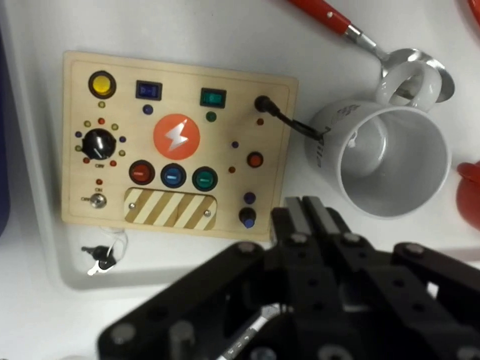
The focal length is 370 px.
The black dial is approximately 0.026 metres in width.
